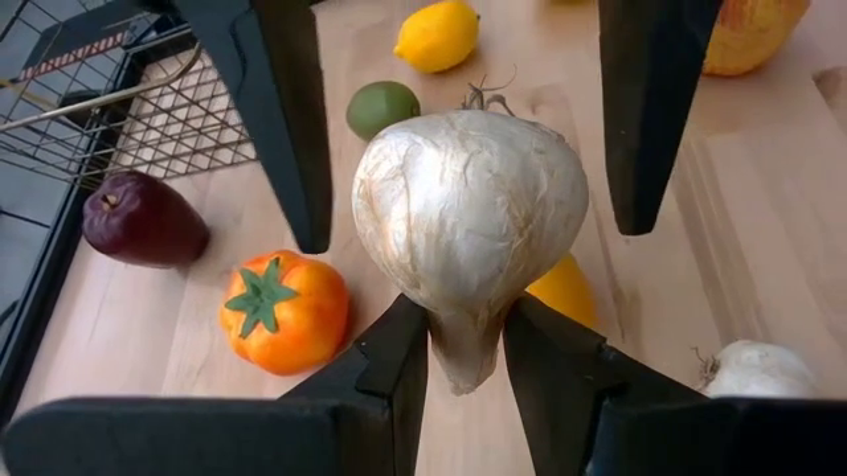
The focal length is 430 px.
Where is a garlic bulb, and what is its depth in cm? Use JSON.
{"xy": [471, 185], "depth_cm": 7.2}
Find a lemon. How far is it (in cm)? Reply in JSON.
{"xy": [440, 32], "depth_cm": 33.3}
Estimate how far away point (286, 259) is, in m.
0.264
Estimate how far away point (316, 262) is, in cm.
27.0
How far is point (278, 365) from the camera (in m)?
0.254
